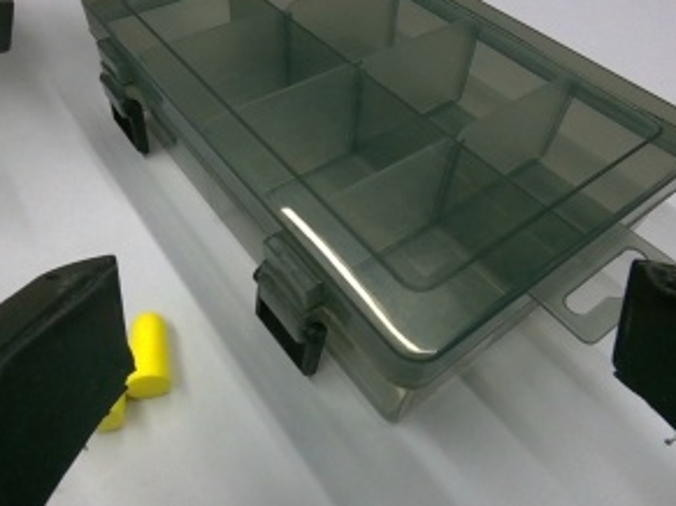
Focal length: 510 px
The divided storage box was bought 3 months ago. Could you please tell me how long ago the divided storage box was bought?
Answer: The divided storage box was bought 3 months ago.
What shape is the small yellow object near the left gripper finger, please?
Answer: A short cylinder
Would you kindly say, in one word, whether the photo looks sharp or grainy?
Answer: Grainy
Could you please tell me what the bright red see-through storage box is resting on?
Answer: The see-through storage box is actually a smoky grey-green, and it rests on a white surface.
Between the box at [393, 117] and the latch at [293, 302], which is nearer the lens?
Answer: latch
